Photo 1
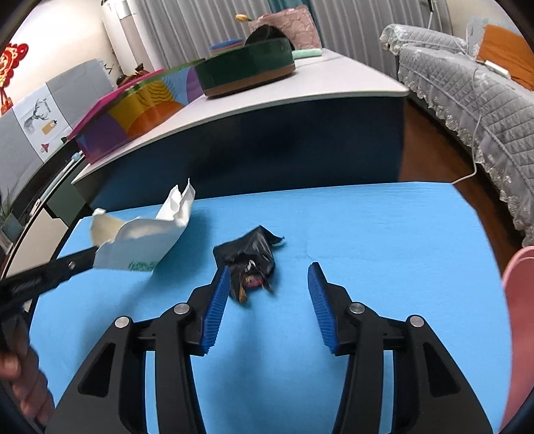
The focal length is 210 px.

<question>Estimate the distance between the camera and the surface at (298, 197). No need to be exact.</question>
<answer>22 cm</answer>
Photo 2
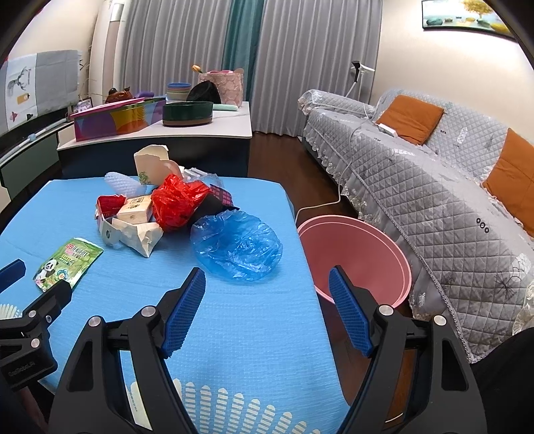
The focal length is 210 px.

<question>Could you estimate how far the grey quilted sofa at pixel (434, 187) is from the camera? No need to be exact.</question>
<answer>45 cm</answer>
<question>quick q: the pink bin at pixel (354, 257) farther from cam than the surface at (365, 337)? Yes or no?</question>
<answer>yes</answer>
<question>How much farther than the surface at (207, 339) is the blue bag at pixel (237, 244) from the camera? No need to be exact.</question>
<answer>7 cm</answer>
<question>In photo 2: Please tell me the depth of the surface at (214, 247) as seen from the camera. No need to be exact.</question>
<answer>24 cm</answer>
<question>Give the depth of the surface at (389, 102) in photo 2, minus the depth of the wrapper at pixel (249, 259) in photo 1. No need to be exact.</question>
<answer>123 cm</answer>
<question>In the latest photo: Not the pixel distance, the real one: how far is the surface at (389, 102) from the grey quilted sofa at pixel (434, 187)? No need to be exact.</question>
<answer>148 cm</answer>
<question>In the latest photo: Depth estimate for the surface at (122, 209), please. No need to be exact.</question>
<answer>27 cm</answer>
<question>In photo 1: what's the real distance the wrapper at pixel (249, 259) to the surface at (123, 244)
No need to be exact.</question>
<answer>10 cm</answer>
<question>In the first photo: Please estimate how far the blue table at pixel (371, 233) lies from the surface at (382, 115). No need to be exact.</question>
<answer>10 cm</answer>
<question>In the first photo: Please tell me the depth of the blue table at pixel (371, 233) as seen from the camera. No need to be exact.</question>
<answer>16 cm</answer>
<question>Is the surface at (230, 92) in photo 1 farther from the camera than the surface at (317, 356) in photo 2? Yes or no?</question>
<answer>yes</answer>
